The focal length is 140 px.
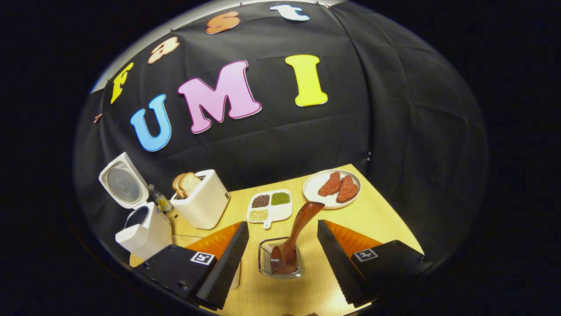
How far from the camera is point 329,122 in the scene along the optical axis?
0.661 m

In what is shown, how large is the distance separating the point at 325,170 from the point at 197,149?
1.987 feet

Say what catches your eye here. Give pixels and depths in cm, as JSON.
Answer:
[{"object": "chopstick holder", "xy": [281, 264], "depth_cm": 19.2}, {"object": "wooden spoon", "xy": [295, 235], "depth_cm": 20.1}]

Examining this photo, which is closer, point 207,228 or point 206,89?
point 207,228

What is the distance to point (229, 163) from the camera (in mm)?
670

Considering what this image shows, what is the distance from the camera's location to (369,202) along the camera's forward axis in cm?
35.7

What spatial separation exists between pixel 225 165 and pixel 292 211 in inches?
17.16

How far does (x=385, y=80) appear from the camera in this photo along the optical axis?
469 millimetres

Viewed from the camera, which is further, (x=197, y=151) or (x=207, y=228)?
(x=197, y=151)

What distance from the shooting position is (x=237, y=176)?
0.709 m

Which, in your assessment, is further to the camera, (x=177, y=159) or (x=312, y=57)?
(x=177, y=159)

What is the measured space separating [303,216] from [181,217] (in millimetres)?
619

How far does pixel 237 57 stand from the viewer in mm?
459

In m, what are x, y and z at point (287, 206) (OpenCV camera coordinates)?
(0.019, 0.163, 0.435)

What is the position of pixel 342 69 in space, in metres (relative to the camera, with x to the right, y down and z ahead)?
(0.315, -0.545, 0.541)

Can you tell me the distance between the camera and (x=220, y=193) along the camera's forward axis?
51.3cm

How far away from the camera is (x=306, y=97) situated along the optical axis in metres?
0.592
